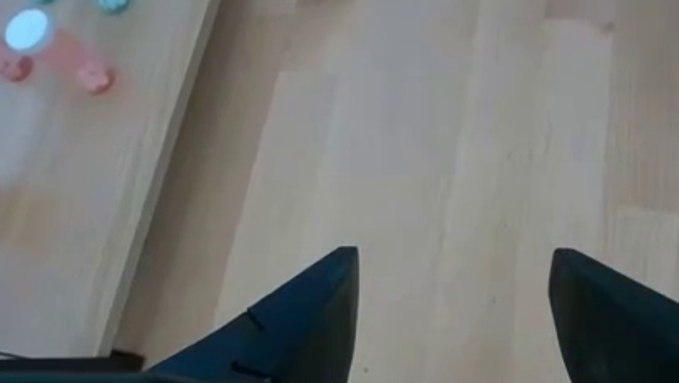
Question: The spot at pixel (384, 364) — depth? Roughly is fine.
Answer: Approximately 32cm.

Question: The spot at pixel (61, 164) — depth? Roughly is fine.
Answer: Approximately 37cm.

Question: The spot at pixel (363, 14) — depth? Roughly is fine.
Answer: Approximately 40cm.

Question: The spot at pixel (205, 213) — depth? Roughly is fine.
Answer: Approximately 39cm.

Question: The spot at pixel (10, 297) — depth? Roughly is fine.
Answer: Approximately 35cm.

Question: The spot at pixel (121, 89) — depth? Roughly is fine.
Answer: Approximately 38cm.

